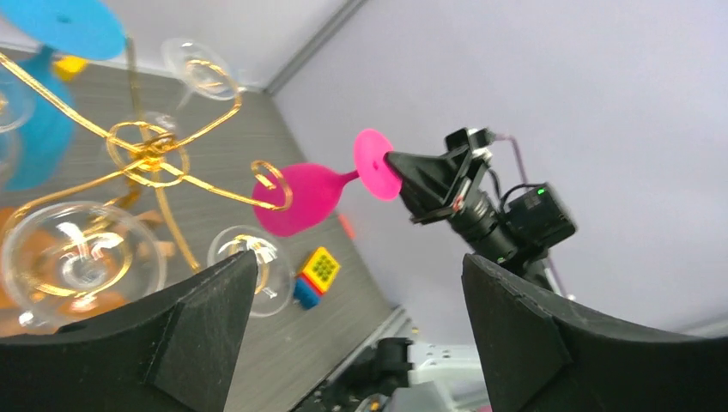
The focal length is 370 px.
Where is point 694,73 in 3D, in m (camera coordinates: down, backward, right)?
(-0.240, -0.660, 0.594)

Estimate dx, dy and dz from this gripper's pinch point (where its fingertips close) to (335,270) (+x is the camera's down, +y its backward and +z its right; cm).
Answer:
(12.6, -68.5, -6.1)

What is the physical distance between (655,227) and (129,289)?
2.880 ft

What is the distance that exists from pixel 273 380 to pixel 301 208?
35.9 centimetres

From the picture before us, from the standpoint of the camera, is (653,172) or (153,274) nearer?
(153,274)

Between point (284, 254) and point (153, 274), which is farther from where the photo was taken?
point (284, 254)

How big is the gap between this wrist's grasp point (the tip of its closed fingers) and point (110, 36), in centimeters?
25.7

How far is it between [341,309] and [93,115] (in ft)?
1.956

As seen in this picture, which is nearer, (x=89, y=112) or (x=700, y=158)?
(x=89, y=112)

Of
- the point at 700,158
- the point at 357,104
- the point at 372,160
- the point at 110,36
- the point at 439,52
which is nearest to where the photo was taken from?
the point at 110,36

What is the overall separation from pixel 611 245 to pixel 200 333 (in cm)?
87.0

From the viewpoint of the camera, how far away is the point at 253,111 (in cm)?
97.0

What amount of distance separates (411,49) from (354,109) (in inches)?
8.11

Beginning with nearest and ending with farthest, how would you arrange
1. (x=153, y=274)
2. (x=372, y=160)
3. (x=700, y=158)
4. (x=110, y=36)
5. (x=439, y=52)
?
(x=153, y=274), (x=110, y=36), (x=372, y=160), (x=700, y=158), (x=439, y=52)

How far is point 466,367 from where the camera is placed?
628 millimetres

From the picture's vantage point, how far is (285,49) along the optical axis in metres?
0.975

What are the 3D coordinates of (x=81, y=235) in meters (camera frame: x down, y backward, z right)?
(0.015, -0.190, -0.147)

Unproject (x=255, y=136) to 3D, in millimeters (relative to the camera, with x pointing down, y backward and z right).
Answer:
(-174, -920, -270)

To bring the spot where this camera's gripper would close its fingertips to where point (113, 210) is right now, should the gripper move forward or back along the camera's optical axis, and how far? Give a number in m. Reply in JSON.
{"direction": "forward", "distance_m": 0.057}

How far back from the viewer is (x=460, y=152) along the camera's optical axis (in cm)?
44.2

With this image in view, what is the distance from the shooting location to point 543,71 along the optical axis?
77.0cm

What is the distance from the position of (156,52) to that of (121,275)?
726 mm

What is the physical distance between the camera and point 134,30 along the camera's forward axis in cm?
68.3

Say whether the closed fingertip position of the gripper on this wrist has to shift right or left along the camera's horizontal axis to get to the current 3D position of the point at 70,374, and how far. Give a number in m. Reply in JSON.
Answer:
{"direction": "left", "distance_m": 0.040}

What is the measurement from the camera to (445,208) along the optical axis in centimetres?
40.2

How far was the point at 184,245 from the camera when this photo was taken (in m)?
0.604

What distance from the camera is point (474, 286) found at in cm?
12.8
